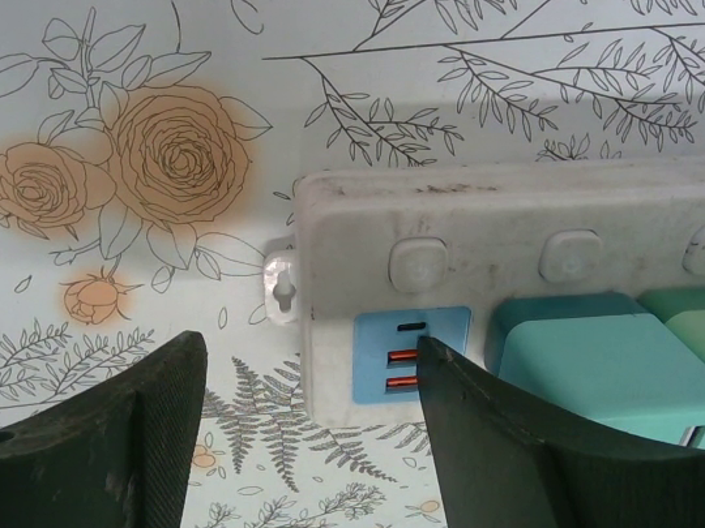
Left or right: which way must the jaws travel to line up with the white power strip?

Going by the photo, right.

how far do the fingers have to go forward to get to the white power strip
I need it in cm.

Close to 1.8cm.

